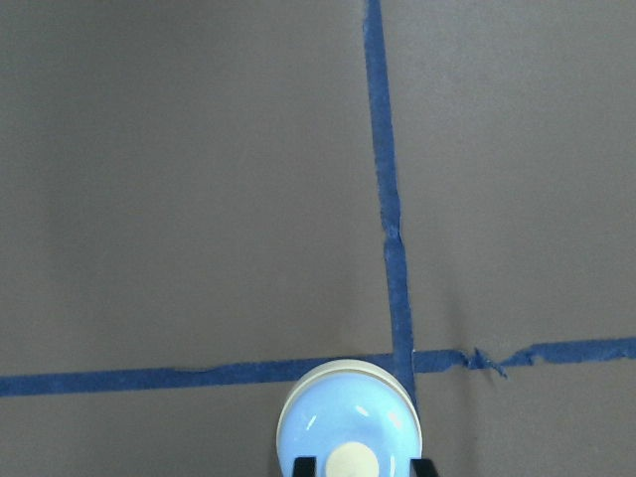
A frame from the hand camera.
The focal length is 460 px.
Q: Estimate how far from the lens the bell at [347, 418] is.
A: 18.1 centimetres
Q: From this vantage point, how far off is pixel [604, 244]?
A: 21.5 centimetres
Q: I'd like the distance from the camera to pixel [584, 67].
A: 22.1 centimetres
Q: What depth does the camera see pixel [305, 173] at?
A: 22.3 centimetres
Q: camera to pixel [275, 219] distance pls
A: 22.2 centimetres
Q: Based on this photo, what's the distance between the bell at [347, 418] and pixel [60, 85]?
A: 21.0 centimetres
Q: Distance, pixel [305, 173] to pixel [604, 244]?
A: 14.5 centimetres
Q: I'd like to know the distance between pixel [455, 74] and pixel [584, 67].
A: 6.2 centimetres
